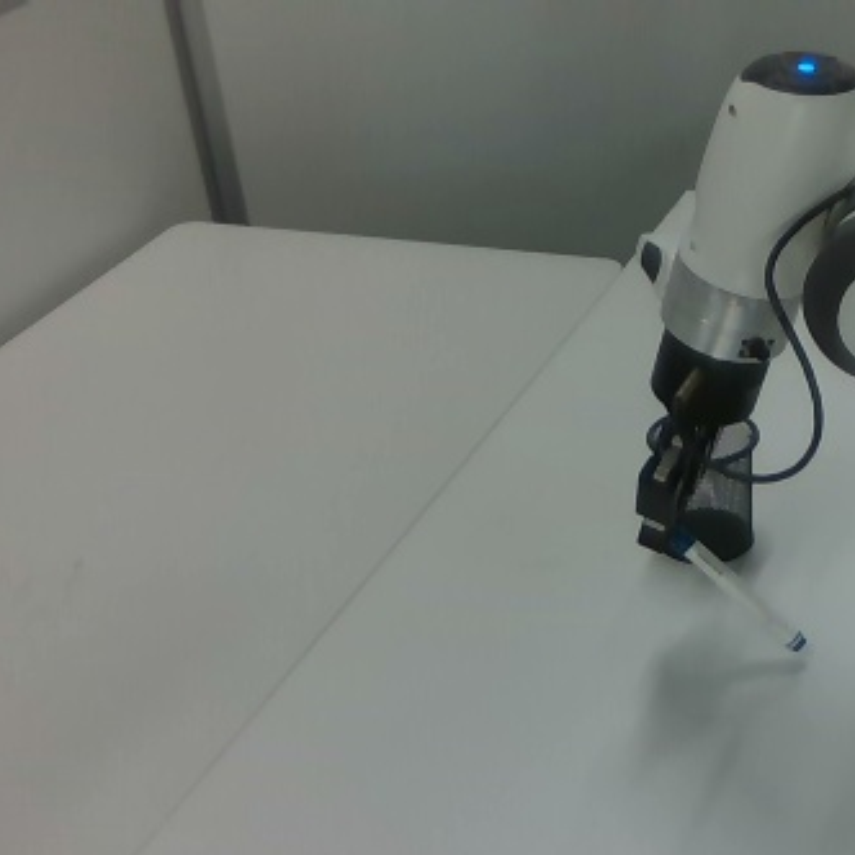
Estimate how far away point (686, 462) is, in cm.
106.4
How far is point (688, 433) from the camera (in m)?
1.045
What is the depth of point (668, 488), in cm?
104.4
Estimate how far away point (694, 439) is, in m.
1.049
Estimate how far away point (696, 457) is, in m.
1.074
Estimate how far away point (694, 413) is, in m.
1.035
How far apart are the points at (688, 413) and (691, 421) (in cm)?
0.6
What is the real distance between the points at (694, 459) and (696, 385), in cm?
6.9
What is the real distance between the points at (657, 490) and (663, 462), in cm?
1.9
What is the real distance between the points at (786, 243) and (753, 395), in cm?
12.1
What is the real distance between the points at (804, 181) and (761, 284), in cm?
7.1
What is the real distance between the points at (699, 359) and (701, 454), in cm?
7.2
